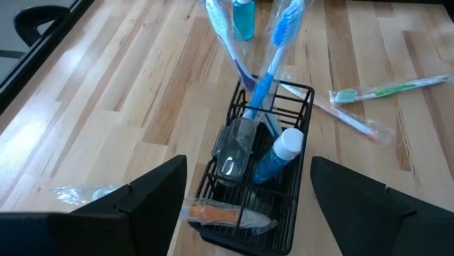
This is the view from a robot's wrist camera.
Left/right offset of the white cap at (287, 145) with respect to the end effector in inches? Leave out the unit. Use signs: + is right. 1.5
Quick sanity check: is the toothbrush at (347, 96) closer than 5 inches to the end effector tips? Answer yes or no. no
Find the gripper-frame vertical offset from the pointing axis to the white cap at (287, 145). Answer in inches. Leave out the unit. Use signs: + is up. -0.8
